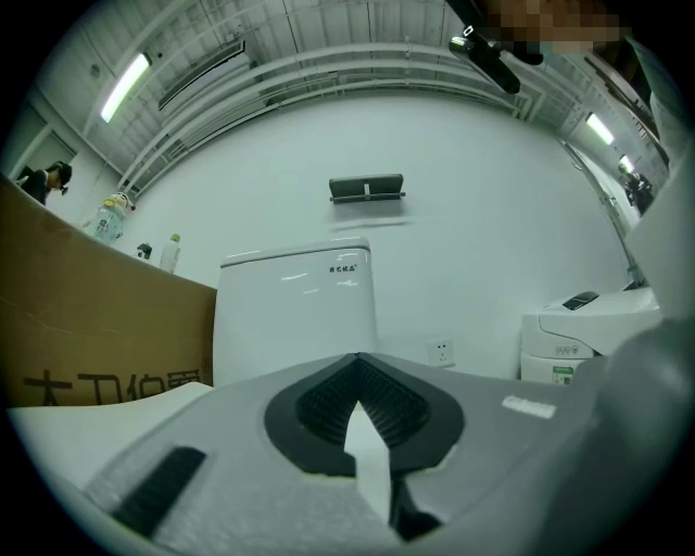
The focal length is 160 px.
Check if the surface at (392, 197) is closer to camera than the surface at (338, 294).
no

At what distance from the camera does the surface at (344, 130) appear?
About 84.1 cm.

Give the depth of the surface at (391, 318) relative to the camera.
Its depth is about 49.8 cm.

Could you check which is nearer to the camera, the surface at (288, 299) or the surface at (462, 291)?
Should be the surface at (288, 299).

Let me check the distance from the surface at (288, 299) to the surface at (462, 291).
About 53.4 cm apart.

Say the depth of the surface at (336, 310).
I'd estimate 26.9 cm.

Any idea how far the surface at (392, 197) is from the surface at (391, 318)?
About 48.8 cm, straight-line.

